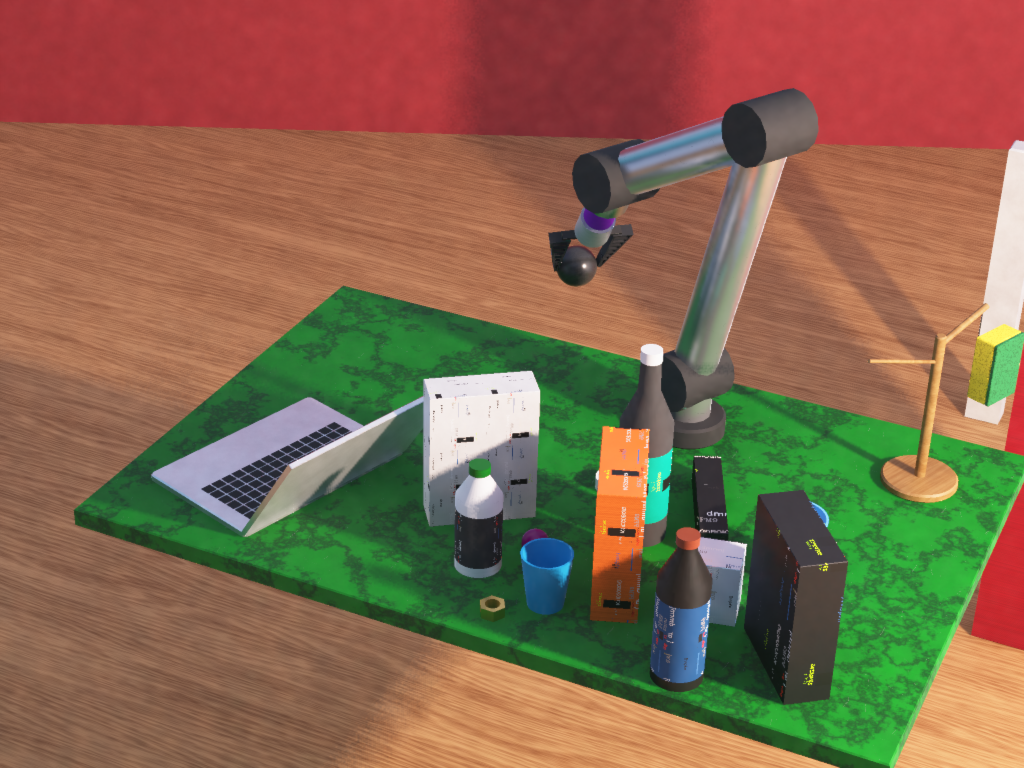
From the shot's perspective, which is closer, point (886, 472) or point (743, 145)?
point (743, 145)

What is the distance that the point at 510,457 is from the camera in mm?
2773

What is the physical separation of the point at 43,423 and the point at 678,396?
6.687 ft

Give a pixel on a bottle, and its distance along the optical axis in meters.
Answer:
(681, 616), 2.442 meters

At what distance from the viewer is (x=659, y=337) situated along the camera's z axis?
4.924m

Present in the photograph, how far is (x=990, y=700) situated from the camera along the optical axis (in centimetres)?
373.2

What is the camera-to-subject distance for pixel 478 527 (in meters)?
2.661

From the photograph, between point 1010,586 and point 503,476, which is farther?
point 1010,586

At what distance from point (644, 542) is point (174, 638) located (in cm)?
138.6

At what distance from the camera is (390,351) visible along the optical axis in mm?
3241

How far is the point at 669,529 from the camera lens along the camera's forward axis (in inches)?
110.89

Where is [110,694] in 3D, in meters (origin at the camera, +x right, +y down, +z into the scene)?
(-0.755, 0.584, 3.684)

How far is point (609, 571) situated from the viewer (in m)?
2.584

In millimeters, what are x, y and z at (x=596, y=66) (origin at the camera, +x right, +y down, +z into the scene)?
(254, -953, 5878)

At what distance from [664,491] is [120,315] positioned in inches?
99.90

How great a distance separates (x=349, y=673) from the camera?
375.4cm

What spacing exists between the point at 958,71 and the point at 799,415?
3075 mm

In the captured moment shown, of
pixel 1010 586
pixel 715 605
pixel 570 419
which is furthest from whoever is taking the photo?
pixel 1010 586
